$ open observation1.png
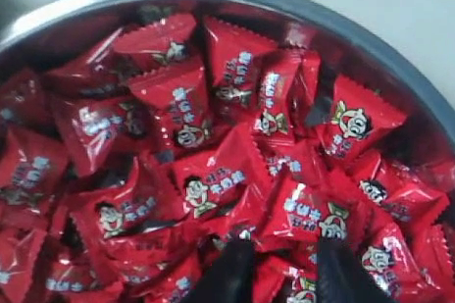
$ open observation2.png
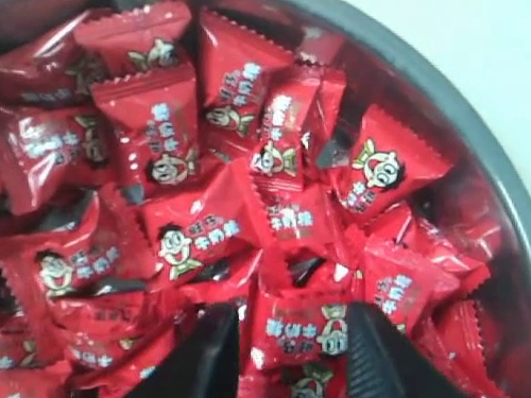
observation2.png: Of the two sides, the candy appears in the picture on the left.
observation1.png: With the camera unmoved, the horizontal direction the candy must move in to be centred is left.
